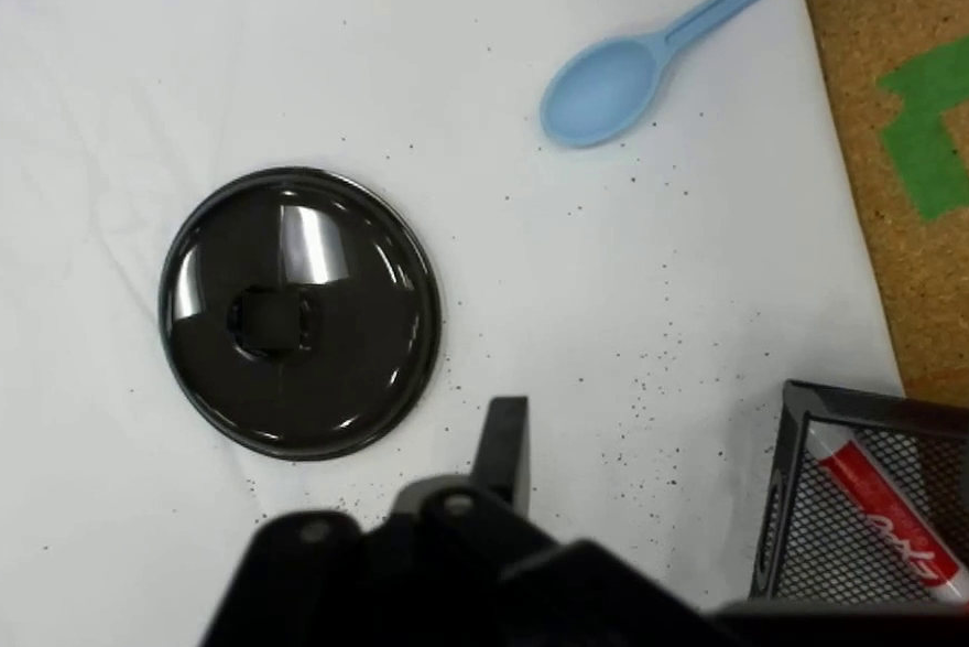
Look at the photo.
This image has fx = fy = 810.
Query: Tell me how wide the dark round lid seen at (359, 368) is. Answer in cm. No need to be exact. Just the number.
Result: 12
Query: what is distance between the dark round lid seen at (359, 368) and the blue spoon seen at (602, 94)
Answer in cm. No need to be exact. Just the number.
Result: 15
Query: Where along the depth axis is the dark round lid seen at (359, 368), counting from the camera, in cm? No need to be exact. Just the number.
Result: 33
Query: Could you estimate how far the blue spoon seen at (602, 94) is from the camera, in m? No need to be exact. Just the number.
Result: 0.31
